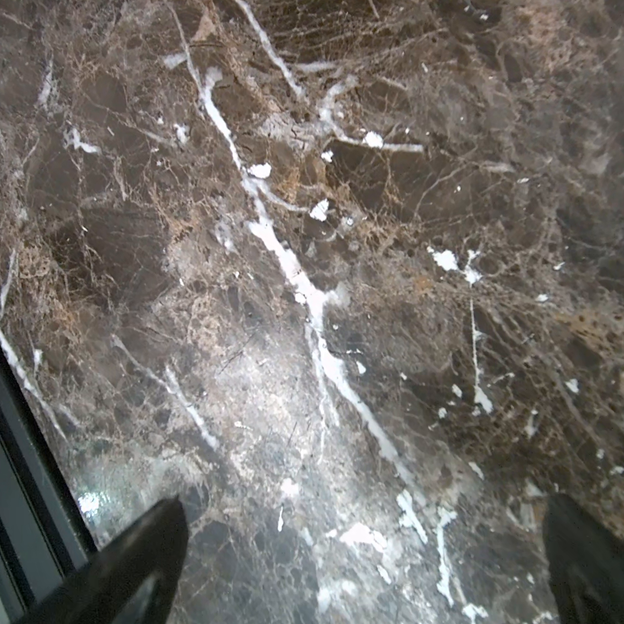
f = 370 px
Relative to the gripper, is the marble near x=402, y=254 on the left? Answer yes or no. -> No
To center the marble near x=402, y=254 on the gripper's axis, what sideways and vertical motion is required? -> Right: 0.8 in, up: 1.2 in
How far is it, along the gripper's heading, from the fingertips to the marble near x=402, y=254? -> 3.7 in
